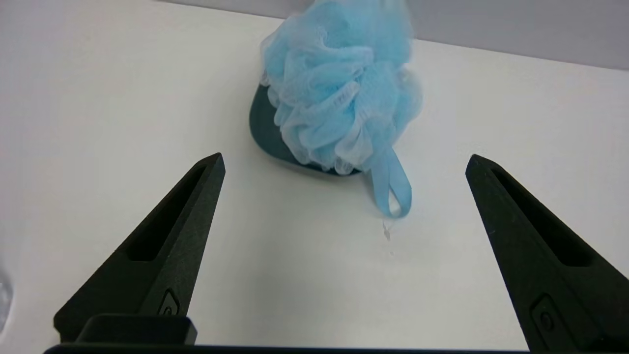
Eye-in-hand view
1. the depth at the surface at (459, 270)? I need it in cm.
Roughly 29 centimetres from the viewpoint.
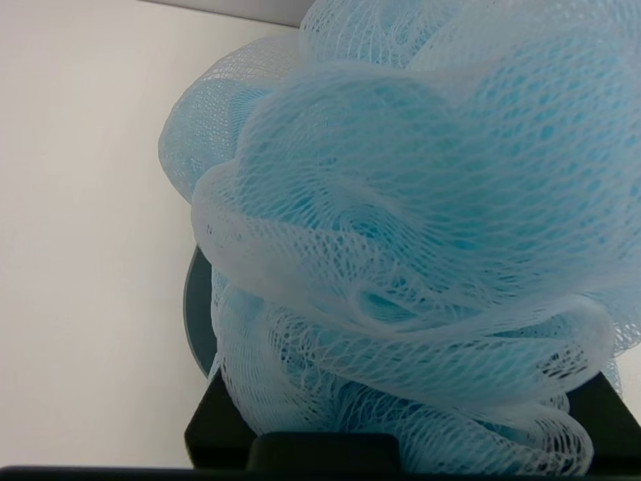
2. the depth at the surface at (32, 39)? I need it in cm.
Roughly 23 centimetres from the viewpoint.
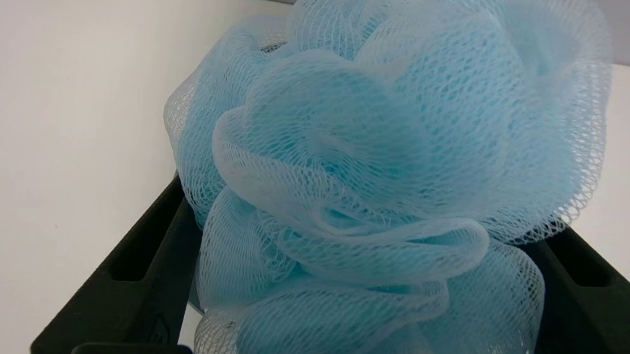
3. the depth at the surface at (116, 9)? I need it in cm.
Roughly 21 centimetres from the viewpoint.
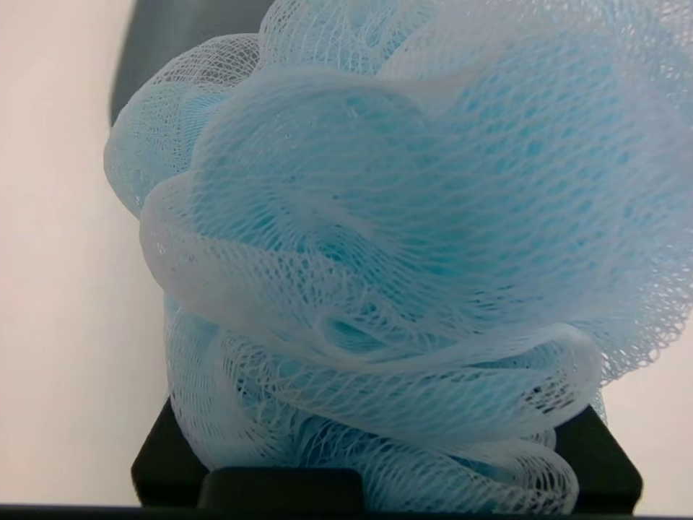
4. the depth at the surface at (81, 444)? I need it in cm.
Roughly 23 centimetres from the viewpoint.
